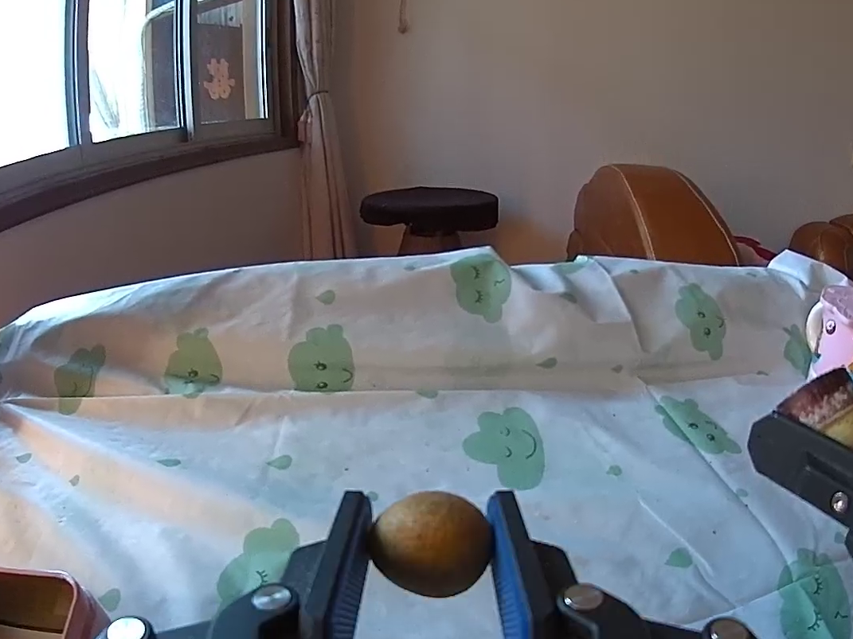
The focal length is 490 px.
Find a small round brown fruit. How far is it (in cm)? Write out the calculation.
Location: (431, 543)
Edge pixels: (381, 514), (483, 571)
Apparent span = sqrt((483 - 381)**2 + (571 - 514)**2) = 117 px
Actual span ~ 2.6 cm
Depth = focal length * actual span / apparent span = 490 * 2.6 / 117 = 10.9 cm
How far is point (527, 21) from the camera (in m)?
1.80
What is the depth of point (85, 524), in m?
0.20
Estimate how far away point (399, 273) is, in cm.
33.9
